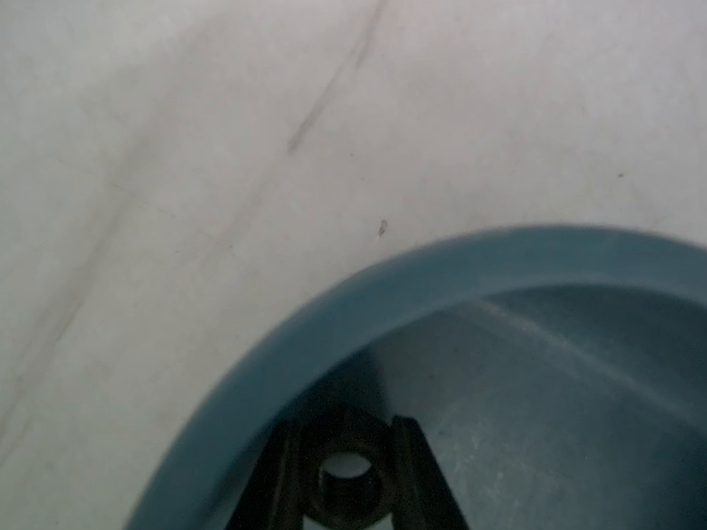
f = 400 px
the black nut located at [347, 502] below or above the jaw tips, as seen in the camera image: Below
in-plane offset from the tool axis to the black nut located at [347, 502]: Right by 0.2 centimetres, down by 1.0 centimetres
